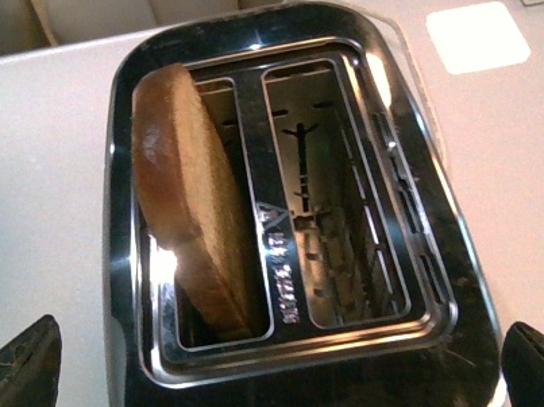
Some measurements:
The distance between the lens and point (460,240) is 22.0 cm.
Judging by eye, point (265,254) is 22.1 cm from the camera.
Between point (168,78) and point (265,254), the distance is 8.7 cm.
The distance of point (193,95) from point (460,240) is about 13.4 cm.
Point (189,267) lies at roughly 21.3 cm from the camera.
The distance between the camera and point (132,4) comes out to 70.2 cm.
Seen from the camera, point (193,95) lies at a depth of 25.2 cm.
The estimated depth of point (168,78) from the camera is 23.2 cm.
